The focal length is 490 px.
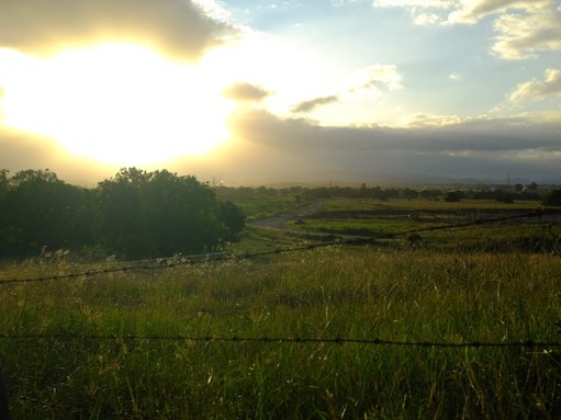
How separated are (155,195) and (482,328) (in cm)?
3989

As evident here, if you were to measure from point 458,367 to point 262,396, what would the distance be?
5.01 feet

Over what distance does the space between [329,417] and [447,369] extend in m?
1.06

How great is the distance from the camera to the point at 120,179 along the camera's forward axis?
4284cm

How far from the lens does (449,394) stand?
12.0 feet

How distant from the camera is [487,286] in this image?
21.8ft

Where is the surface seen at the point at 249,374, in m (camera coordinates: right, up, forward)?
(-0.25, -1.35, 4.05)

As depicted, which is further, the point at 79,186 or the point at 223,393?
the point at 79,186

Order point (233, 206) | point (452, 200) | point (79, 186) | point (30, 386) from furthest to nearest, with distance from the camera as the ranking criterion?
1. point (233, 206)
2. point (79, 186)
3. point (452, 200)
4. point (30, 386)

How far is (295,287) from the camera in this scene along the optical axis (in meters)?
9.50

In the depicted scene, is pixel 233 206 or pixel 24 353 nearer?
pixel 24 353

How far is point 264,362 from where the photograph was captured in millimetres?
4168

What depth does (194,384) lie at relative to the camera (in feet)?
13.5

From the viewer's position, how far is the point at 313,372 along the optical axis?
4.03 m

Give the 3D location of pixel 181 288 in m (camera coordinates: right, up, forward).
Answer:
(-2.27, -1.81, 11.27)

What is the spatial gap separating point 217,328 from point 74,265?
758 centimetres

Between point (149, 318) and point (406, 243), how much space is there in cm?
685

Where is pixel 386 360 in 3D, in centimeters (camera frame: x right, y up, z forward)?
(87, -123, 407)

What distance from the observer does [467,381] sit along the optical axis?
3.74 meters

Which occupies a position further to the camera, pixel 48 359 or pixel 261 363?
pixel 48 359

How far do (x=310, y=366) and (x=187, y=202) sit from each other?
40.0 metres

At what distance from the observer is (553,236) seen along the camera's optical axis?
15.0 ft

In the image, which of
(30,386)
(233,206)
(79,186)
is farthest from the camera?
(233,206)
